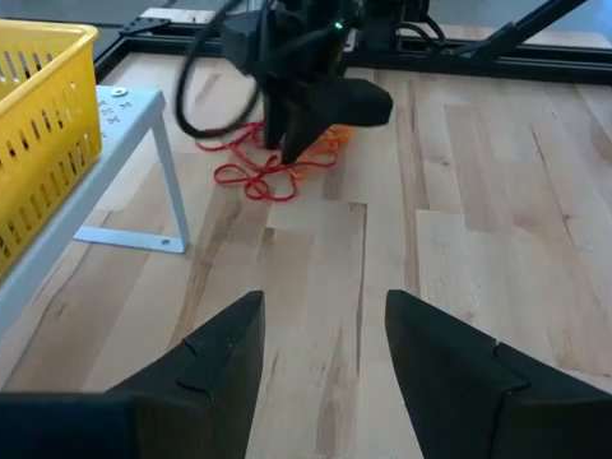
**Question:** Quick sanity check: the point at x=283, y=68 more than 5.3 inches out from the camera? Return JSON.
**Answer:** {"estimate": true}

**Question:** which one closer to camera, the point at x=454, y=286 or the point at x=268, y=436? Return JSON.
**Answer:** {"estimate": "point at x=268, y=436"}

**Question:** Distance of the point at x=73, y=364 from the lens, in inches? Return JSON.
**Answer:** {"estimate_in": 10.7}

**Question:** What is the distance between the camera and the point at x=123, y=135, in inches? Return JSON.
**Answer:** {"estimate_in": 8.6}

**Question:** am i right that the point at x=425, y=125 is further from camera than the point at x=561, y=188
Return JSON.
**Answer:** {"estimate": true}

